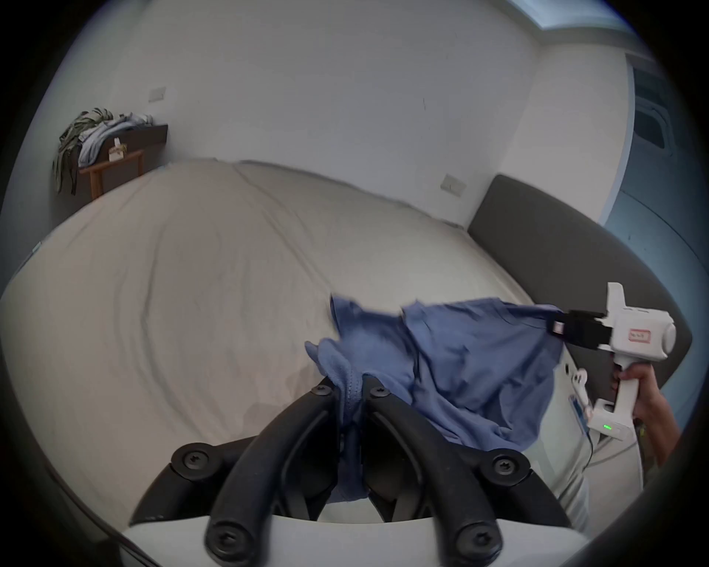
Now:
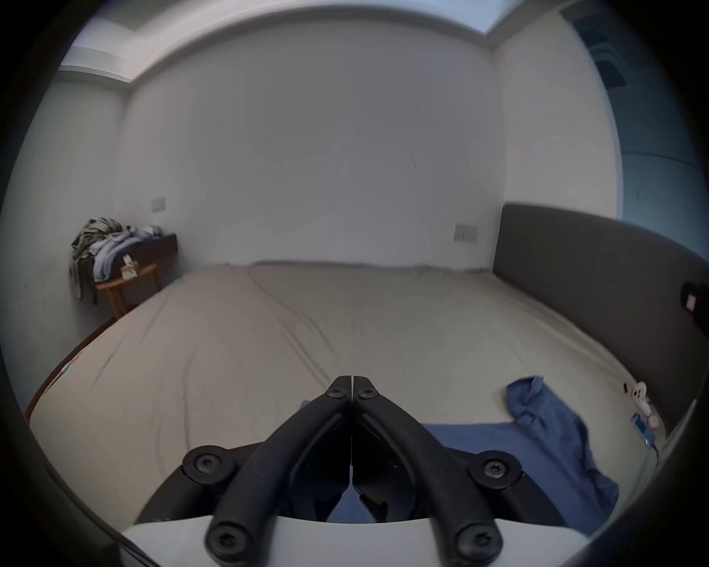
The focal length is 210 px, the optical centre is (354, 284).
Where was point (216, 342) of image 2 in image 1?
[195, 211]
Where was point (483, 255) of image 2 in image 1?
[463, 212]
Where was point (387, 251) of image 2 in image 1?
[374, 179]
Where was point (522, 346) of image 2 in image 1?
[480, 287]
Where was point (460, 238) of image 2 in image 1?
[446, 188]
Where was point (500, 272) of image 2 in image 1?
[473, 232]
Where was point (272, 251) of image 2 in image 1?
[262, 152]
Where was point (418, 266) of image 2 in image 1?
[399, 201]
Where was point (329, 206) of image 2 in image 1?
[330, 122]
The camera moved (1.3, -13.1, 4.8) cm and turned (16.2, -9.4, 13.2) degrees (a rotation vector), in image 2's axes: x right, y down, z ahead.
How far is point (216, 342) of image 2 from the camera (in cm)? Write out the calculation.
In image 1: (195, 211)
Lens distortion: too large to triangulate
Depth by eye ≈ 51.5 cm
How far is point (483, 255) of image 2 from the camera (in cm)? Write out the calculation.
In image 1: (463, 212)
Lens distortion: too large to triangulate
Depth by eye ≈ 125.2 cm
